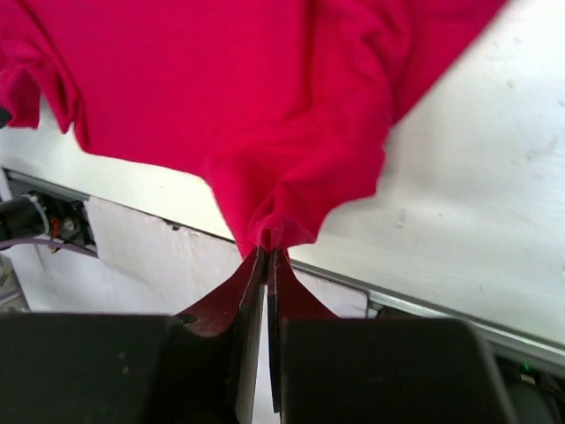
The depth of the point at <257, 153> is 249 millimeters.
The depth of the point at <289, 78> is 220 millimeters.
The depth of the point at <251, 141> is 250 millimeters.
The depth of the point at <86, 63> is 333 millimeters.
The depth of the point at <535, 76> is 165 millimeters.
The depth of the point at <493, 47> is 169 millimeters.
